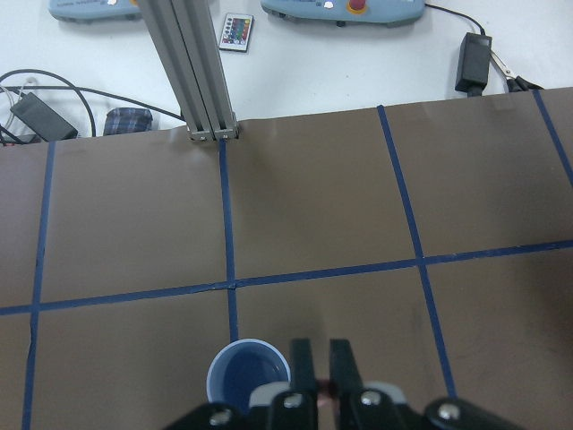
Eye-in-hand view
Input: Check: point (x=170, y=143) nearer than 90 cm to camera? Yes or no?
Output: Yes.
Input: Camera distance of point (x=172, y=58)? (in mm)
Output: Roughly 456 mm.
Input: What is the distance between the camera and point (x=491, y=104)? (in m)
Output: Roughly 0.617 m.
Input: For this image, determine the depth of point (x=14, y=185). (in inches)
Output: Roughly 22.6 in.
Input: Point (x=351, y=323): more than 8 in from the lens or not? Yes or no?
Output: Yes.
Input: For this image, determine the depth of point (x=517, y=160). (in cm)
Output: Roughly 58.2 cm.
